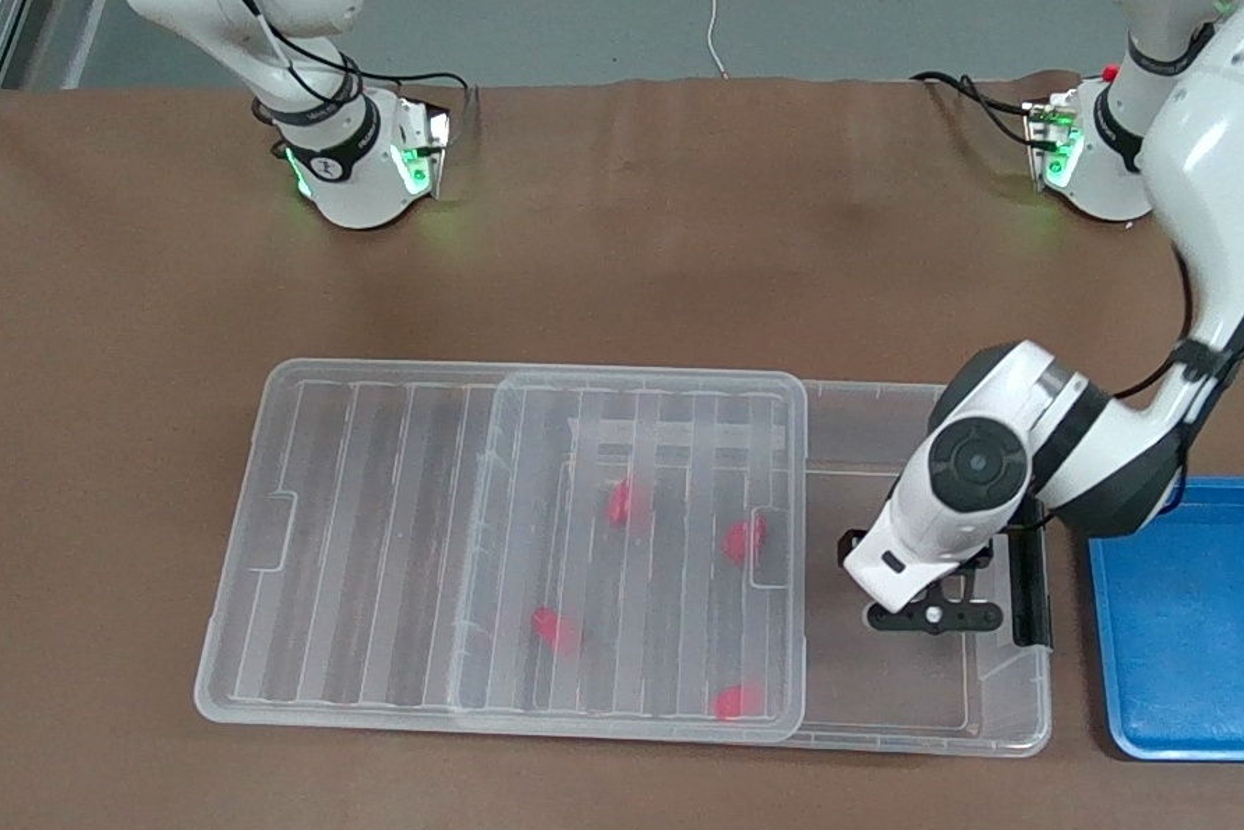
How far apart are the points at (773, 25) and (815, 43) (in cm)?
12.9
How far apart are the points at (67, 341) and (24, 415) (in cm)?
11.5
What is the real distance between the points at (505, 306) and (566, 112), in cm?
34.1
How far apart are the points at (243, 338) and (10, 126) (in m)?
0.548
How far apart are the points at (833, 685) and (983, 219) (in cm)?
69.5
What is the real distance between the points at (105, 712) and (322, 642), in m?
0.386
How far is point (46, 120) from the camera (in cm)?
137.1
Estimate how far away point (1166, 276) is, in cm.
125.2
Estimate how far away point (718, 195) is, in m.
1.303
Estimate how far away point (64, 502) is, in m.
1.162
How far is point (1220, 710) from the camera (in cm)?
104.4
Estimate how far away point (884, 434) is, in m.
1.177
